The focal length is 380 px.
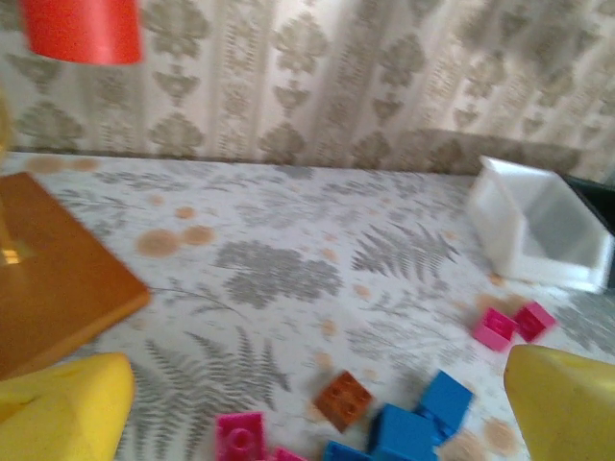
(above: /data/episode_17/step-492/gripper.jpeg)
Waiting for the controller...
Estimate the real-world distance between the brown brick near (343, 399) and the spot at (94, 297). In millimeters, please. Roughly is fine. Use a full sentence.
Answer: The brown brick near (343, 399) and the spot at (94, 297) are 212 mm apart.
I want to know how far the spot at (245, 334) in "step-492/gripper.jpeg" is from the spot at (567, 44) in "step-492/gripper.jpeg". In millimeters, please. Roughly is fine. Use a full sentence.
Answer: The segment joining the spot at (245, 334) in "step-492/gripper.jpeg" and the spot at (567, 44) in "step-492/gripper.jpeg" has a length of 596 mm.
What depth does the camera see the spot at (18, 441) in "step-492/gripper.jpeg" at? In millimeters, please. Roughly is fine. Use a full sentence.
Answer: As far as I can tell, the spot at (18, 441) in "step-492/gripper.jpeg" is 61 mm from the camera.
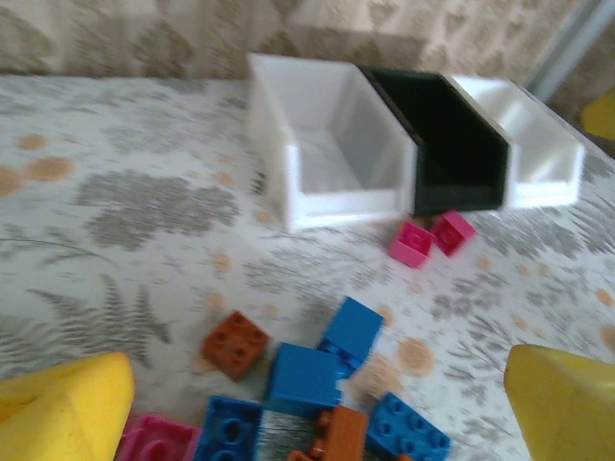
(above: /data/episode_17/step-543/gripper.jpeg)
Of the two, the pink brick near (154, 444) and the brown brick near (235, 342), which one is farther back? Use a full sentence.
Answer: From the camera's viewpoint, the farther of the pink brick near (154, 444) and the brown brick near (235, 342) is the brown brick.
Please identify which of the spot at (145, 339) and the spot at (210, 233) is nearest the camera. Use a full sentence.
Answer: Between the spot at (210, 233) and the spot at (145, 339), the nearer to the camera turns out to be the spot at (145, 339).
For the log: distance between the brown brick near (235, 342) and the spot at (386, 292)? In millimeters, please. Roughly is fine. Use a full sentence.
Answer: The actual distance between the brown brick near (235, 342) and the spot at (386, 292) is close to 139 mm.
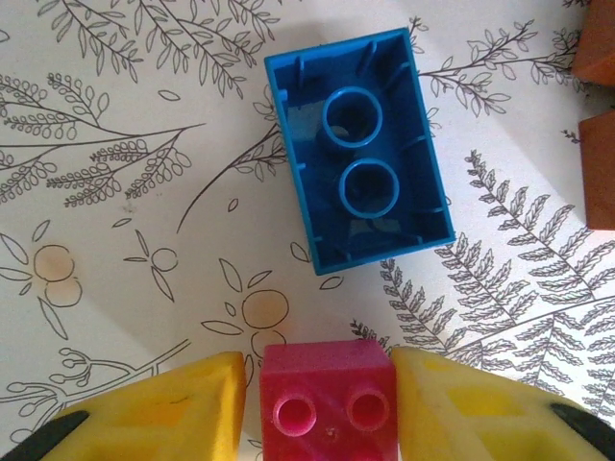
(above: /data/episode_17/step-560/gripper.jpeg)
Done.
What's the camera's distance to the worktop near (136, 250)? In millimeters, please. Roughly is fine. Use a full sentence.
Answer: From the lens, the worktop near (136, 250) is about 101 mm away.
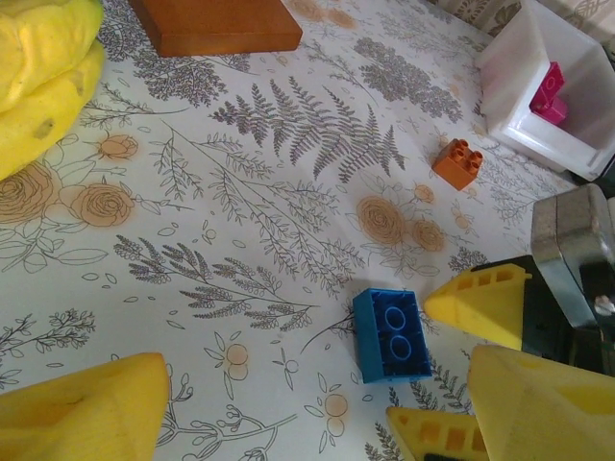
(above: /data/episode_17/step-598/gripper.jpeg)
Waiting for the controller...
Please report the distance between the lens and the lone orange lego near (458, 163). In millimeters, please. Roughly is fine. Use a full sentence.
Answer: The depth of the lone orange lego near (458, 163) is 308 mm.
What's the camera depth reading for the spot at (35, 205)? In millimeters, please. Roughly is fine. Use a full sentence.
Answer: The distance between the lens and the spot at (35, 205) is 181 mm.
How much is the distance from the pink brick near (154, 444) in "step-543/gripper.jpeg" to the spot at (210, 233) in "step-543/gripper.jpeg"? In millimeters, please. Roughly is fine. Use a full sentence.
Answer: The estimated distance from the spot at (210, 233) in "step-543/gripper.jpeg" to the pink brick near (154, 444) in "step-543/gripper.jpeg" is 163 mm.
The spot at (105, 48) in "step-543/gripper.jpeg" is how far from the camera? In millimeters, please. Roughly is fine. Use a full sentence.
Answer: In camera coordinates, the spot at (105, 48) in "step-543/gripper.jpeg" has a depth of 403 mm.
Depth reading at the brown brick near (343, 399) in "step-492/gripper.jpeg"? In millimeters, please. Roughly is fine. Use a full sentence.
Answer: Measured from the camera, the brown brick near (343, 399) in "step-492/gripper.jpeg" is 279 mm away.
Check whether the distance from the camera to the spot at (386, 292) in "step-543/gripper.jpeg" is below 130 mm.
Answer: No
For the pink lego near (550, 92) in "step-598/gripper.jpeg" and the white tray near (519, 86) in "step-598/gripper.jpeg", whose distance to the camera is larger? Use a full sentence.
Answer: Of the two, the pink lego near (550, 92) in "step-598/gripper.jpeg" and the white tray near (519, 86) in "step-598/gripper.jpeg", the farther is the pink lego.
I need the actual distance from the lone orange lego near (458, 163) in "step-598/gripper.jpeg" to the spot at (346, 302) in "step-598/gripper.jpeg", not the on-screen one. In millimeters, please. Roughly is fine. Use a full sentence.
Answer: Measured point to point, the lone orange lego near (458, 163) in "step-598/gripper.jpeg" and the spot at (346, 302) in "step-598/gripper.jpeg" are 163 mm apart.
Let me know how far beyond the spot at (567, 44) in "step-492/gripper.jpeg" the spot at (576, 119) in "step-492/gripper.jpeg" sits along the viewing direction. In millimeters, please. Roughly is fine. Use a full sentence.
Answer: The additional distance from the camera to the spot at (576, 119) in "step-492/gripper.jpeg", beyond the spot at (567, 44) in "step-492/gripper.jpeg", is 107 mm.
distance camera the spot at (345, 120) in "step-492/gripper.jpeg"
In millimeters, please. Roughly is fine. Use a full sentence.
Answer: In camera coordinates, the spot at (345, 120) in "step-492/gripper.jpeg" has a depth of 532 mm.
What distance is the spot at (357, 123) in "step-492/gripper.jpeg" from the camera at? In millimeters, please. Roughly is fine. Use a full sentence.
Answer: Looking through the camera, the spot at (357, 123) in "step-492/gripper.jpeg" is about 540 mm away.
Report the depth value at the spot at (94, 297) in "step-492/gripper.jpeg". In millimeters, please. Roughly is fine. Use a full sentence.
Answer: The spot at (94, 297) in "step-492/gripper.jpeg" appears at a camera distance of 298 mm.
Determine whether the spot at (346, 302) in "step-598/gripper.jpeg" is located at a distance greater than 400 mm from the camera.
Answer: No
